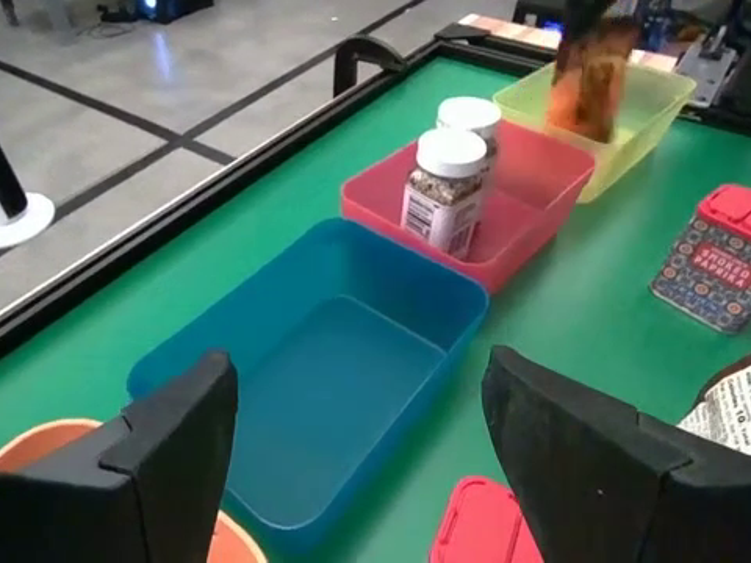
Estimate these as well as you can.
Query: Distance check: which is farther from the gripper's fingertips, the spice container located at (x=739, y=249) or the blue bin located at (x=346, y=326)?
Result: spice container
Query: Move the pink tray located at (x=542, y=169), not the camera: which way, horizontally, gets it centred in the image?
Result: left
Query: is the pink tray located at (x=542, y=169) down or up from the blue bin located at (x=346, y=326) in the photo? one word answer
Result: up
